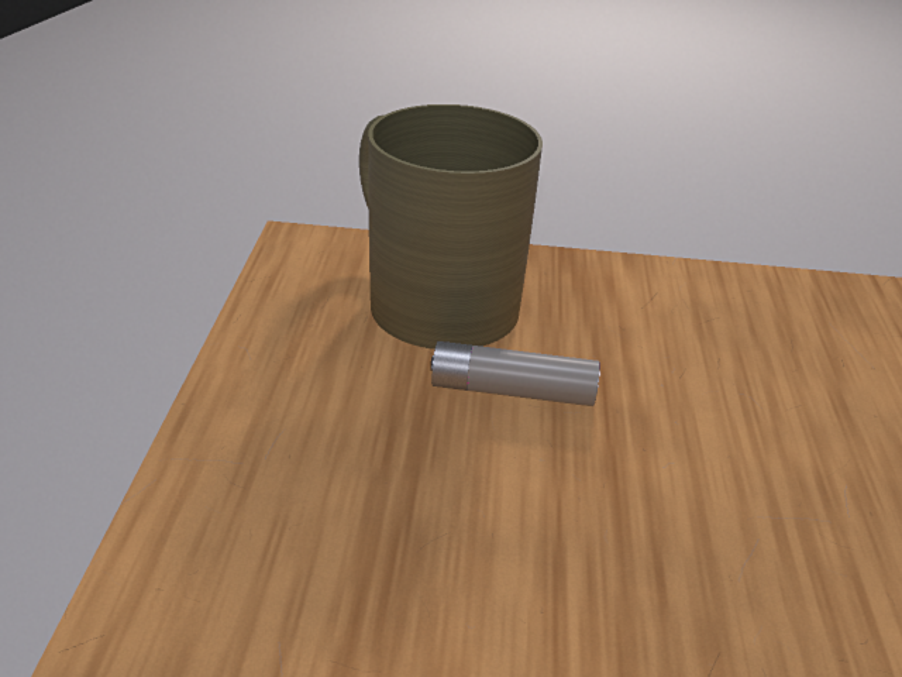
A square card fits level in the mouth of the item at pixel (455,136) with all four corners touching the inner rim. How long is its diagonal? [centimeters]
6.8 cm
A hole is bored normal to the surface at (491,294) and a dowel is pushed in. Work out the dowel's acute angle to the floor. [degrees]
2°
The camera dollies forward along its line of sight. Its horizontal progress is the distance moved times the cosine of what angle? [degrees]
34°
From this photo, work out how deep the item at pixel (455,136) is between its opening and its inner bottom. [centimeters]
8.0 cm
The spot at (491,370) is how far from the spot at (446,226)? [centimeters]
5.9 cm
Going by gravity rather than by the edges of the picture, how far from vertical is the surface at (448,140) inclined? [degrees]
1°
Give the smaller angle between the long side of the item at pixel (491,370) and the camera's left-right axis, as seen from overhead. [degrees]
8°
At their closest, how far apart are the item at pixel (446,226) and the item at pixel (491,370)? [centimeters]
1.4 cm
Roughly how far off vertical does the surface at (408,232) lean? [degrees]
1°
